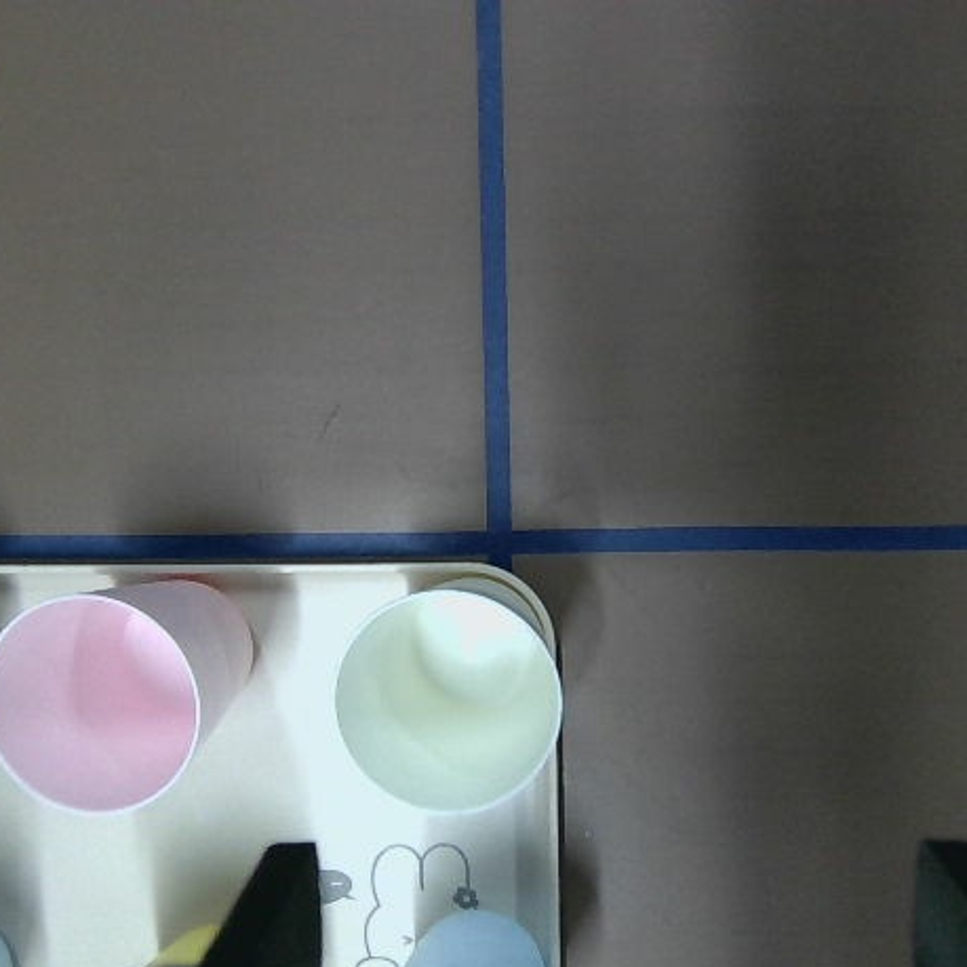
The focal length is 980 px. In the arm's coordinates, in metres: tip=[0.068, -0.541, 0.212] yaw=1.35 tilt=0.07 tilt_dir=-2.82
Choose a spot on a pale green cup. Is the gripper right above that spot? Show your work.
Pale green cup: pixel (445, 702)
Going straight down, the gripper lands at: (606, 614)
Offset right in the image ≈ -0.068 m
Offset up in the image ≈ -0.036 m
Image right, in the arm's axes = (cos(yaw), sin(yaw)) = (cos(1.35), sin(1.35)) = (0.219, 0.976)
Image up, in the arm's axes = (-sin(yaw), cos(yaw)) = (-0.976, 0.219)
Move = offset right × image right + offset up × image up = -0.068 × (0.219, 0.976) + (-0.036) × (-0.976, 0.219) = (0.020, -0.074) m
New position = tip + move = (0.068, -0.541) + (0.020, -0.074) = (0.088, -0.615) m
Length of the move = √(0.020² + (-0.074)²) = 0.077 m
Lined up (within 0.02 m)? 0.077 ≥ 0.02, so no
